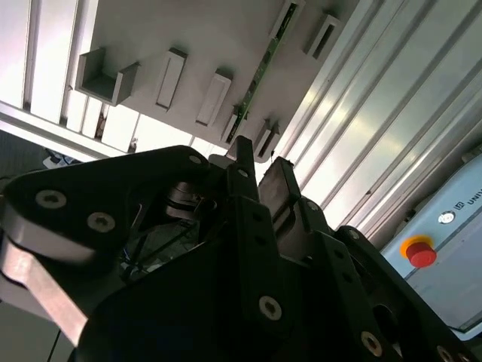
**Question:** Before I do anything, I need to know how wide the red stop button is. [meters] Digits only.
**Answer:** 0.027

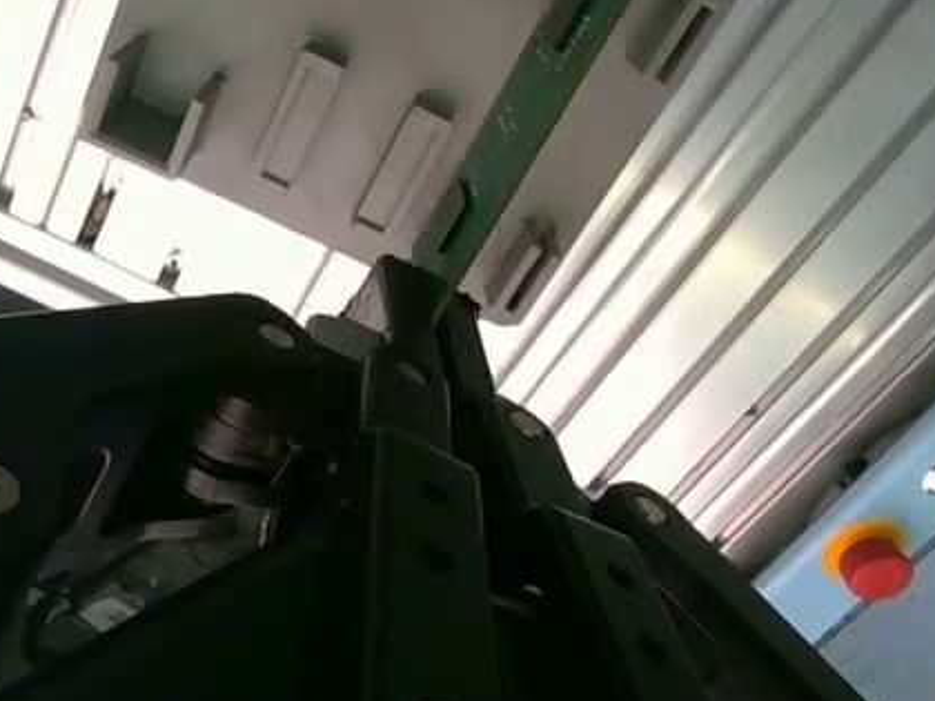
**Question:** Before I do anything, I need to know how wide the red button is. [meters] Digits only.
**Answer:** 0.029

